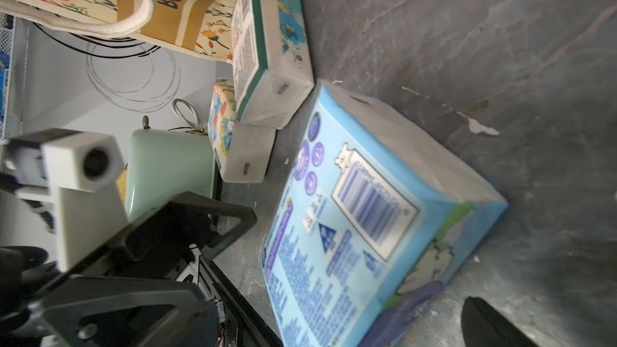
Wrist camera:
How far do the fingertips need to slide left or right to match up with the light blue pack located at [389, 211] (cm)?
Approximately 1.8 cm to the right.
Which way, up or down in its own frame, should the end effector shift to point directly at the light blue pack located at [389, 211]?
You'd move up.
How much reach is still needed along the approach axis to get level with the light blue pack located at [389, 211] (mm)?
Roughly 15 mm ahead of the tips.
